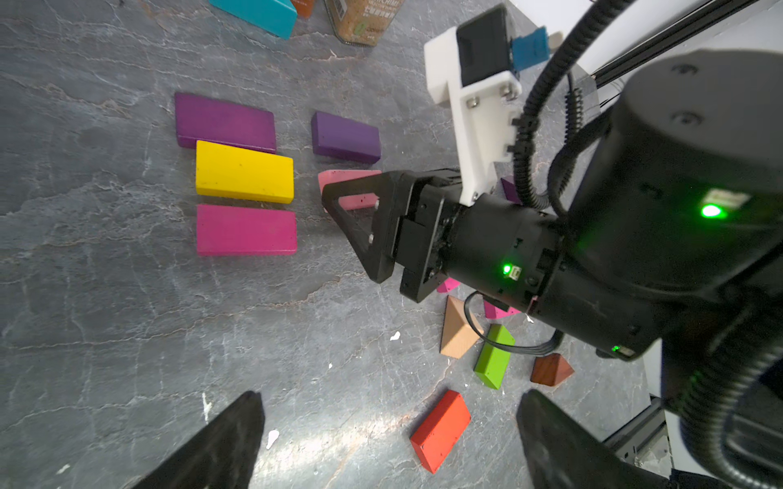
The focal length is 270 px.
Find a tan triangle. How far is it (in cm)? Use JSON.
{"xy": [461, 337], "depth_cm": 27.0}
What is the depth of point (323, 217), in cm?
23.0
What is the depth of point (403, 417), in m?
0.24
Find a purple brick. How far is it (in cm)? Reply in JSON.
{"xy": [343, 138], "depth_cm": 23.6}
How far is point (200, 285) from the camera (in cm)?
17.6
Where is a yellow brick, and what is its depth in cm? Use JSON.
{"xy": [235, 172], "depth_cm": 18.5}
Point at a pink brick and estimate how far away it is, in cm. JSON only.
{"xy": [232, 230], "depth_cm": 17.9}
